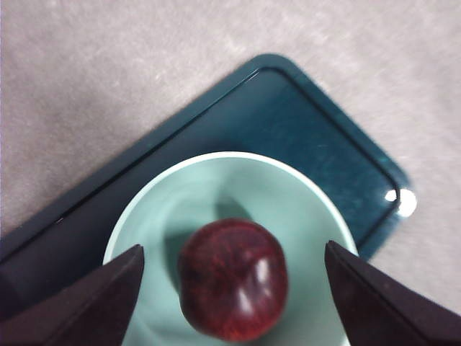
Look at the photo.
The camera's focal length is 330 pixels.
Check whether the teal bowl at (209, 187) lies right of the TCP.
no
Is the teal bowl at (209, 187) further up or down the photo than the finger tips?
In the photo, the teal bowl at (209, 187) appears further up.
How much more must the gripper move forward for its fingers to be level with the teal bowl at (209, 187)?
About 8.5 cm along the axis.
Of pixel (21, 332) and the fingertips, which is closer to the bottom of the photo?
Pixel (21, 332) is closer to the bottom edge than the fingertips.
